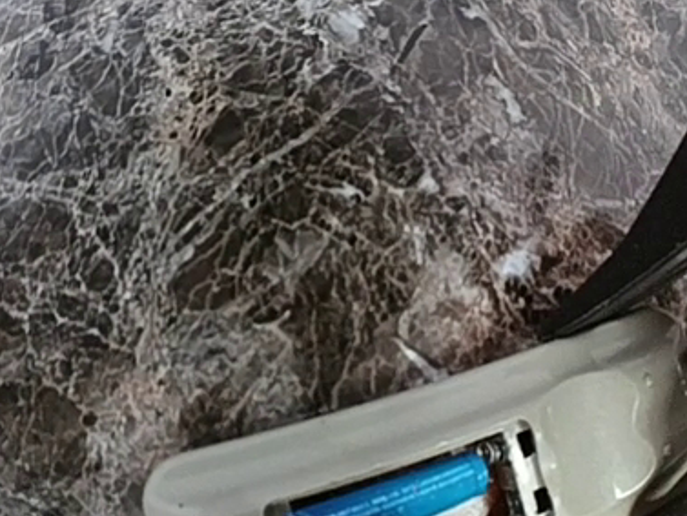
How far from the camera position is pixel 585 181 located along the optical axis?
16.7 centimetres

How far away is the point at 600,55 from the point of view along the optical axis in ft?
0.598

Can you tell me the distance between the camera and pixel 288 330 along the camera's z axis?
14.2 centimetres

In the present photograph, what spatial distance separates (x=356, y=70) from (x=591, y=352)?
3.71 inches

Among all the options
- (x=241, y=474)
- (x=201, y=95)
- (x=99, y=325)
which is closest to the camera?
(x=241, y=474)

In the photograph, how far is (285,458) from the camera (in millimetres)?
116

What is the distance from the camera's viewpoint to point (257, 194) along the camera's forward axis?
15.0 cm

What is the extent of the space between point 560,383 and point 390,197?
61 mm

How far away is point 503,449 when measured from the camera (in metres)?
0.122

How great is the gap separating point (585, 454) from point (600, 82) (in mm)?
114

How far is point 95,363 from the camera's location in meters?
0.132

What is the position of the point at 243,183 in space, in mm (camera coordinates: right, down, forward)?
(-24, -18, 150)

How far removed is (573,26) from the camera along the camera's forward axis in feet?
0.602

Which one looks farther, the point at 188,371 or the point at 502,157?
the point at 502,157

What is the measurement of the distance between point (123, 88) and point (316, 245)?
0.213ft

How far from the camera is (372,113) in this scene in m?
0.161

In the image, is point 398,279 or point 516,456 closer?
point 516,456

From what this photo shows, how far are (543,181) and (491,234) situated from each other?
0.024 m

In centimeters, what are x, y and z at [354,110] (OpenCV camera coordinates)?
(0.3, -3.8, 16.1)

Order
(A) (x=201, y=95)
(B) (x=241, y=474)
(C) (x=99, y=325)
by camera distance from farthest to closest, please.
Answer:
(A) (x=201, y=95) → (C) (x=99, y=325) → (B) (x=241, y=474)

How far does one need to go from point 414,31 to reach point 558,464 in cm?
12.1

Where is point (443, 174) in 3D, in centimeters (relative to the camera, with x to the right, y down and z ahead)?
(2.6, -2.1, 16.0)

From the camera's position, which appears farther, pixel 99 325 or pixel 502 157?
pixel 502 157
